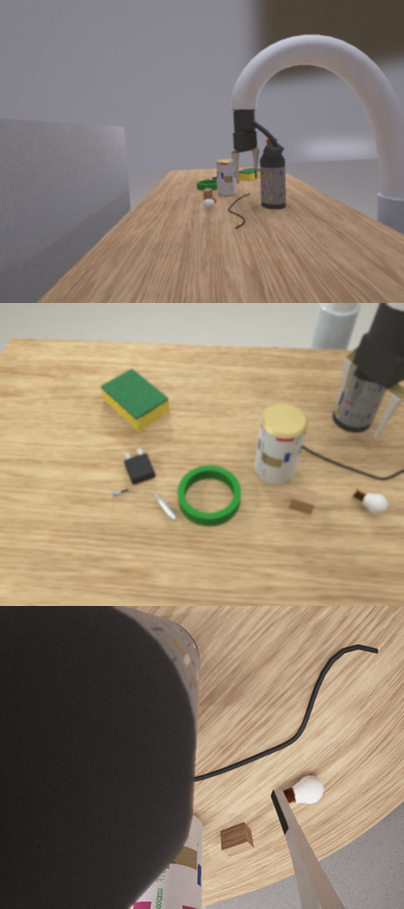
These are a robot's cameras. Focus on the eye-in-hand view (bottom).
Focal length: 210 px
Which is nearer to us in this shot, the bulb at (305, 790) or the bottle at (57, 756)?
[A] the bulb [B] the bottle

[B]

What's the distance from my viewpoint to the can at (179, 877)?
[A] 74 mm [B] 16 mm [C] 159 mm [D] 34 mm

[C]

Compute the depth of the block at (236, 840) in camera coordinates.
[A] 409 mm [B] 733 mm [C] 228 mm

[C]

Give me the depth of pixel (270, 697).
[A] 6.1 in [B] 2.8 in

[A]

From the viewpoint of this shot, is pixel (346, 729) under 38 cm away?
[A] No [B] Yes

[B]

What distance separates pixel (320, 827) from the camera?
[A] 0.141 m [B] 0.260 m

[B]

